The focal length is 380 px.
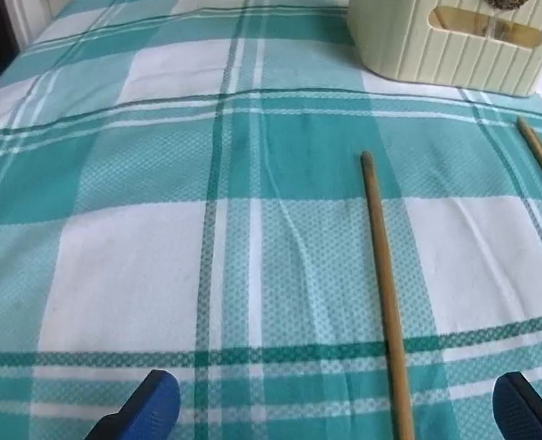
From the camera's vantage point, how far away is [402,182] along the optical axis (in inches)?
7.55

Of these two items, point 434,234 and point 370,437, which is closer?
point 370,437

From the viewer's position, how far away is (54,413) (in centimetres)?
12.2

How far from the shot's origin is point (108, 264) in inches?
6.48

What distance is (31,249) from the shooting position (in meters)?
0.172

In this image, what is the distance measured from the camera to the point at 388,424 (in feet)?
0.388

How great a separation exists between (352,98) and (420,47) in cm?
6.3

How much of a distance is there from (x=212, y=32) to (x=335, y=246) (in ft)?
0.786

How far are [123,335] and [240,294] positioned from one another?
5.2cm

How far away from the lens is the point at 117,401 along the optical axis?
127mm

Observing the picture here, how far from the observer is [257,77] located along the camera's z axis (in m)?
0.255

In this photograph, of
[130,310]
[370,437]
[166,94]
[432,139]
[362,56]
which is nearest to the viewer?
[370,437]

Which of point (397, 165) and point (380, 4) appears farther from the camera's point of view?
point (380, 4)

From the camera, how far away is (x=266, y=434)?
119mm

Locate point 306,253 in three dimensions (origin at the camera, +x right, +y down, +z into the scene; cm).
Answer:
(1.5, 1.4, 16.5)

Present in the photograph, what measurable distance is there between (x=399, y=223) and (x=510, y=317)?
0.069 metres

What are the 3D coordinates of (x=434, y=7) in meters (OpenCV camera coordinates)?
(0.098, -0.143, 0.205)

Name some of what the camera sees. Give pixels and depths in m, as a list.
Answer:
- checked tablecloth (152, 241): 0.172 m
- holder (463, 15): 0.207 m
